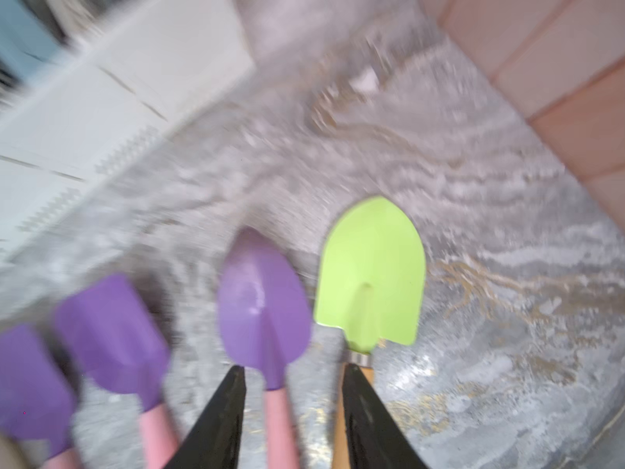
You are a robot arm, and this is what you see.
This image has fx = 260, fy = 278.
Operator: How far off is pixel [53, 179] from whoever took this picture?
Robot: About 18.5 cm
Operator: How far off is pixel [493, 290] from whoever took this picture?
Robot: About 20.4 cm
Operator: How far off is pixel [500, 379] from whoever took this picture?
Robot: About 19.9 cm
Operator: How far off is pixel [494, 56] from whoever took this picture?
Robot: About 21.4 cm
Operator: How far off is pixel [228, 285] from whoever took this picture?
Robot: About 20.0 cm
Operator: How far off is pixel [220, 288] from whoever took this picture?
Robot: About 19.9 cm
